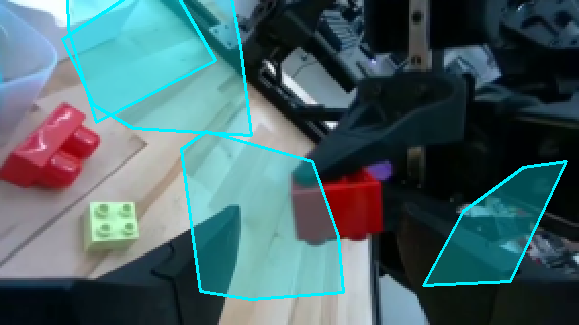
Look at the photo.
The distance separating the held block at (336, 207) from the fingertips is 0.8 centimetres.
